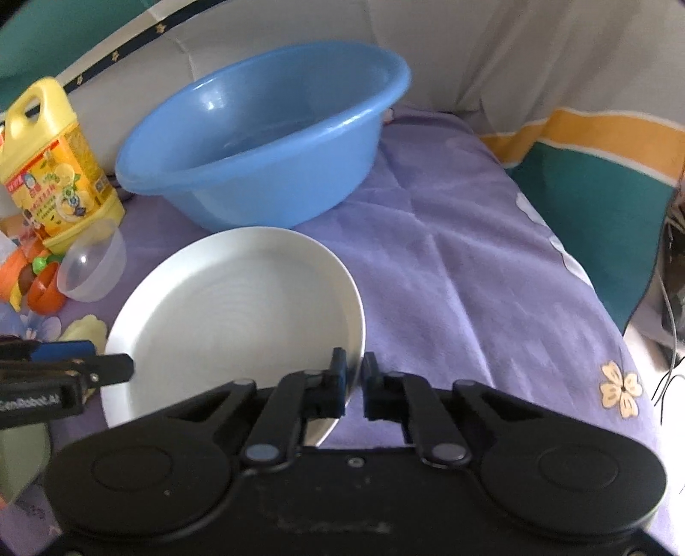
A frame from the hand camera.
Q1. Can you tell if the spot at (190,288) is closer to the camera than the spot at (335,107)? (yes/no)
A1. yes

Q2. From where this photo was taken, how far away is the spot at (445,93)? Give it in mm.
A2. about 340 millimeters

Q3. Who's closer to the camera, the spot at (261,345) or the spot at (364,501)?
A3. the spot at (364,501)

Q4. Check: the spot at (111,381) nearer than 55 millimeters to camera? (yes/no)
A4. no

Q5. Less than 400 millimeters between the lens and the spot at (616,336)? (yes/no)
A5. yes

Q6. Distance, the spot at (111,381) to the spot at (190,288)? Give it in mm.
A6. about 84 millimeters

